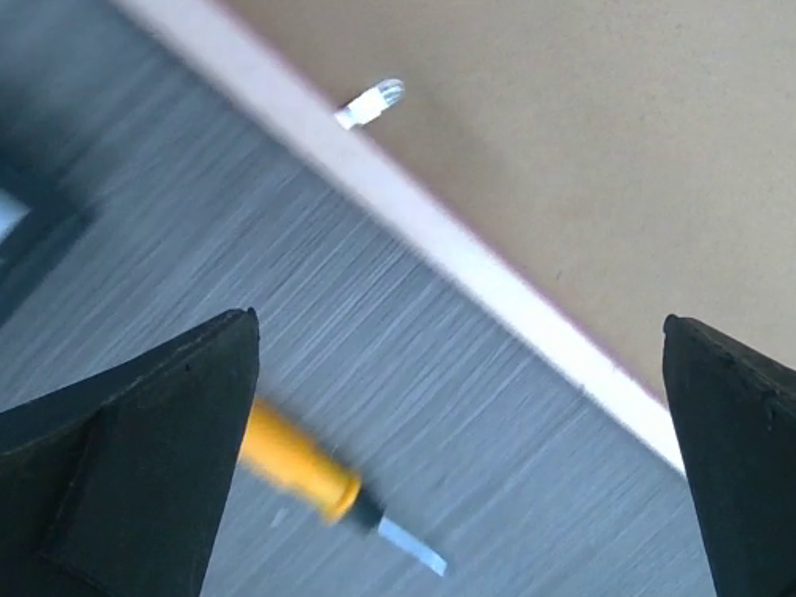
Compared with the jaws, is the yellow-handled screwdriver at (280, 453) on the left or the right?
left
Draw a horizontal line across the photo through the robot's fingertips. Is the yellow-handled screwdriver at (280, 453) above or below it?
below
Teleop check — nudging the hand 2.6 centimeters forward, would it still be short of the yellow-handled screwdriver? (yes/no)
no
